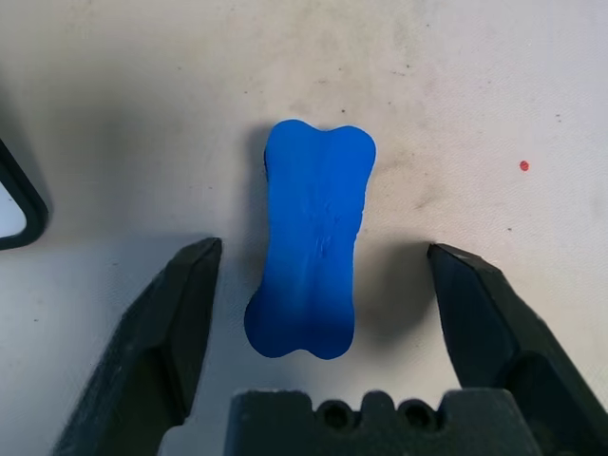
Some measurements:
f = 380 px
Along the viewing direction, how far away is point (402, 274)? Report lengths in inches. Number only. 5.1
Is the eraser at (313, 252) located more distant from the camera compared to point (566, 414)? Yes.
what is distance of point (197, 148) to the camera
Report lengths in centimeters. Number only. 12.8
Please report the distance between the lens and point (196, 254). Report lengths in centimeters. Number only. 10.4
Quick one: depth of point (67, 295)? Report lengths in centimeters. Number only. 12.7
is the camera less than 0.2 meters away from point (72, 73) Yes.
